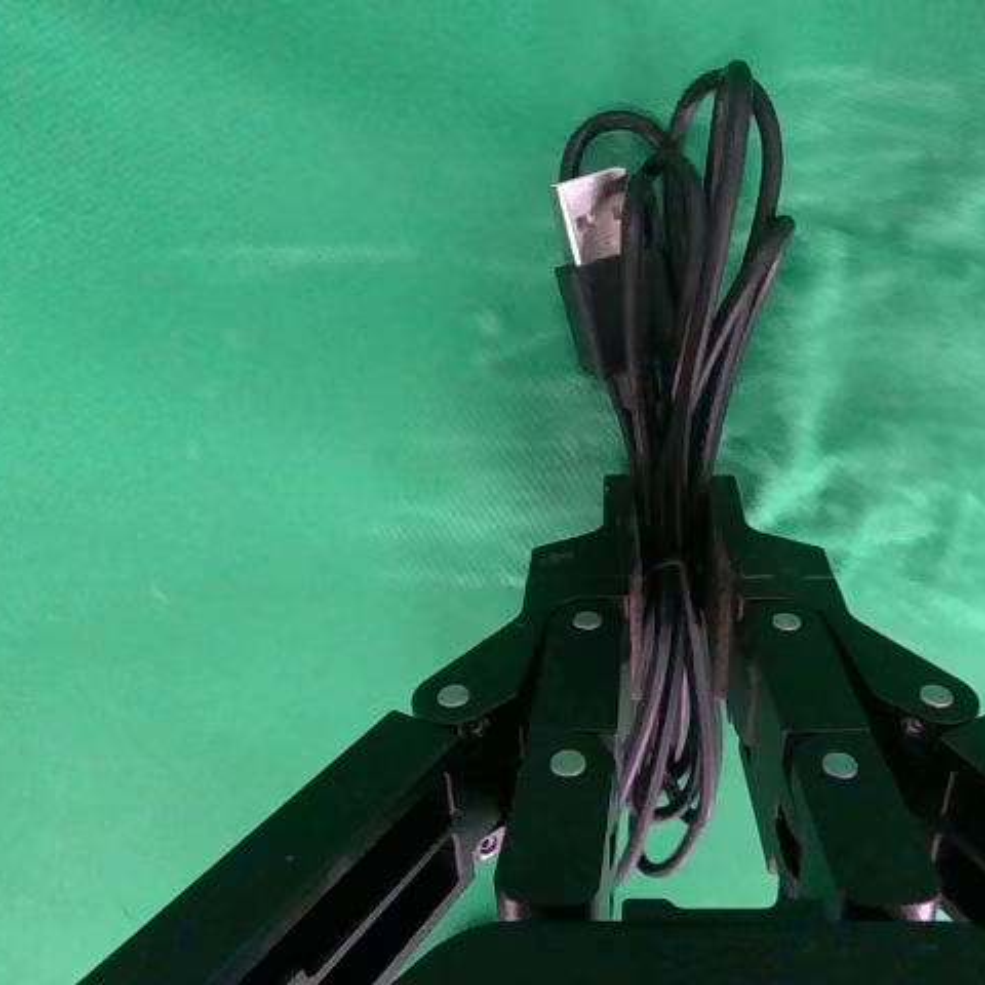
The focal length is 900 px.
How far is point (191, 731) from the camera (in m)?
0.190
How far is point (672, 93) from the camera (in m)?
0.145
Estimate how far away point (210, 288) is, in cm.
15.6
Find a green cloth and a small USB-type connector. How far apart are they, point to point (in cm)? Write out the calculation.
Green cloth: at (181, 429), depth ≈ 16.5 cm
Small USB-type connector: at (592, 195), depth ≈ 14.9 cm
Difference in the image plane ≈ 8.5 cm
Depth difference = 16.5 - 14.9 = 1.6 cm
Distance = sqrt(difference in the image plane^2 + depth difference^2) = sqrt(8.5^2 + 1.6^2) = 8.6 cm
